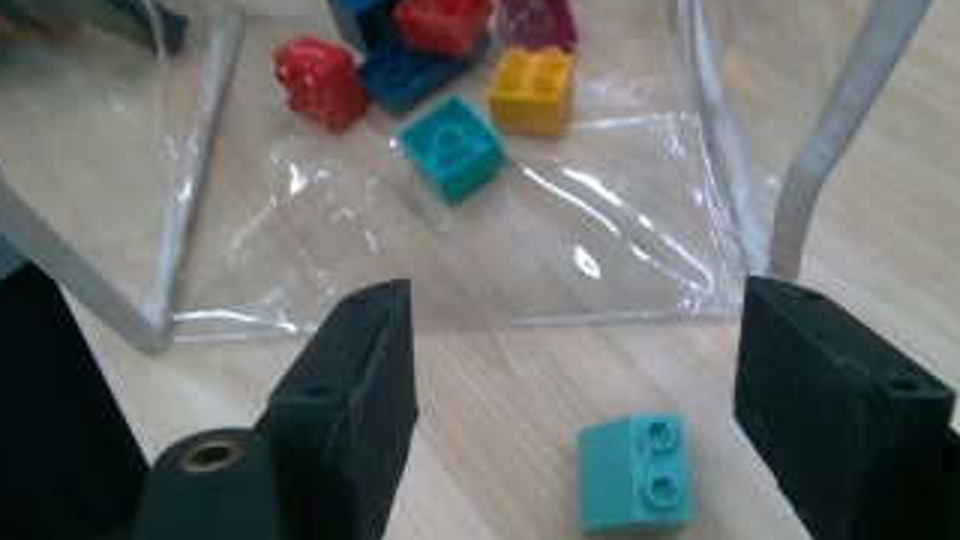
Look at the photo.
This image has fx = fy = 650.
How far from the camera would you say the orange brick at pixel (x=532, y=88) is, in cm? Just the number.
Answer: 27.5
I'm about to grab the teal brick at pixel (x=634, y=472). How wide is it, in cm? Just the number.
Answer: 3.4
